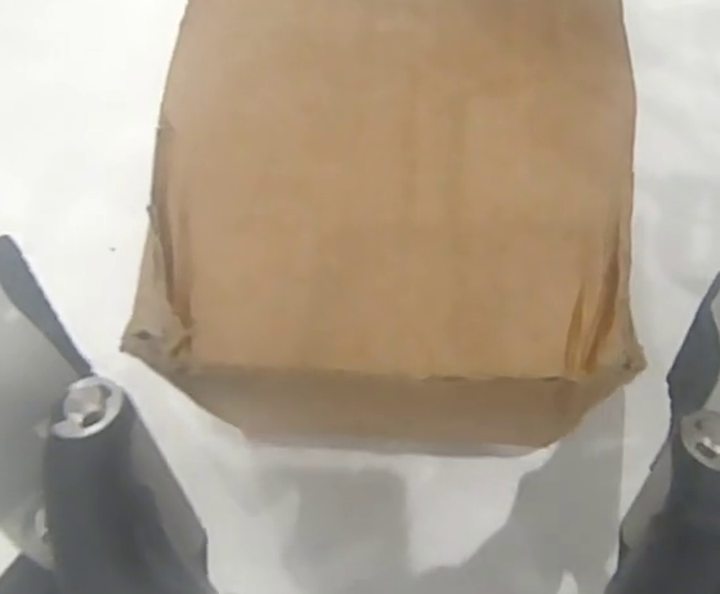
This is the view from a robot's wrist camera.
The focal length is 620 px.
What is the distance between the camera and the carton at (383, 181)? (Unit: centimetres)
The depth is 9.8 centimetres.
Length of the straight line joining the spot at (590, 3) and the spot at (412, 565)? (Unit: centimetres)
Somewhere around 13.1 centimetres.
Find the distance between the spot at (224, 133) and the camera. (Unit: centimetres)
Close to 10.4 centimetres.
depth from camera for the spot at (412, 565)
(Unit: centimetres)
It's about 15.3 centimetres away.
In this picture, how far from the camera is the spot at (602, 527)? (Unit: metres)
Maybe 0.151 metres.
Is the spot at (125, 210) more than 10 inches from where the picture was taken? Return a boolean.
false
